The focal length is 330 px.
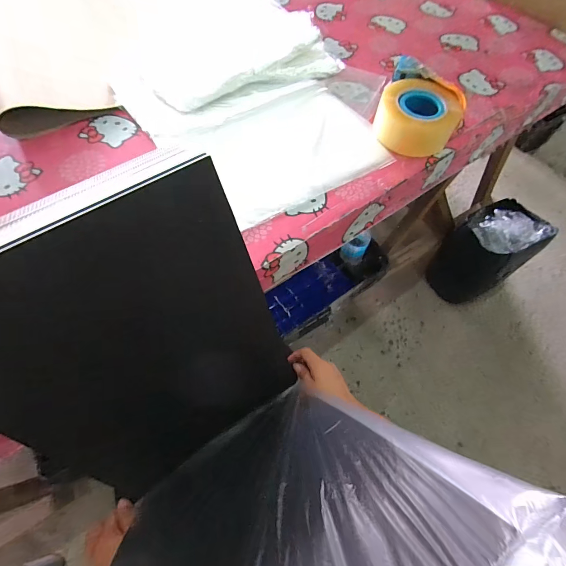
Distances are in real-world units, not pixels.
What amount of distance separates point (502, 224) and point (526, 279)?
0.466m

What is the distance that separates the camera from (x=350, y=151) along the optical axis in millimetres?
535

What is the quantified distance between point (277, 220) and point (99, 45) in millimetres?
512

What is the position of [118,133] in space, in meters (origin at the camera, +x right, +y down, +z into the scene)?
(-0.267, -0.243, 0.535)

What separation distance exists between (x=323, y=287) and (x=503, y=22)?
75.3cm

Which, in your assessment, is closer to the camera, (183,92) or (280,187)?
(280,187)

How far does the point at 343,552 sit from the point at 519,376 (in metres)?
1.326

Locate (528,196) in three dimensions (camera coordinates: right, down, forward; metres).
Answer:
(1.181, -0.415, 1.587)

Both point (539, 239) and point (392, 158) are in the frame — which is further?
point (539, 239)

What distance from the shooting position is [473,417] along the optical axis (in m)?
1.149

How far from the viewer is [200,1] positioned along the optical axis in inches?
28.27

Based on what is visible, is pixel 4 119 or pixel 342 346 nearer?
pixel 4 119

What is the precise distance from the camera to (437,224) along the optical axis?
1213mm

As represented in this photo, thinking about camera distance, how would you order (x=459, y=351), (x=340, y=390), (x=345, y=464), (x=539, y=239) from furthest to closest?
(x=459, y=351), (x=539, y=239), (x=340, y=390), (x=345, y=464)

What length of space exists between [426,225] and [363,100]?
0.742 m

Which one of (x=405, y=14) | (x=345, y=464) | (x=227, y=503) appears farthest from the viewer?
(x=405, y=14)

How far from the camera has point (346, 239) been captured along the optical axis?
53.1cm

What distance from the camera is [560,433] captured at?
1109 mm

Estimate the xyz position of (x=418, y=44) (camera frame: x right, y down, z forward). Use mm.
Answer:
(284, -499, 691)

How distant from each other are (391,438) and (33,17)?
36.16 inches

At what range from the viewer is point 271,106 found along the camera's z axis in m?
0.570

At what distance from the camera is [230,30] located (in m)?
0.668

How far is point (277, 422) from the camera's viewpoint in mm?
440
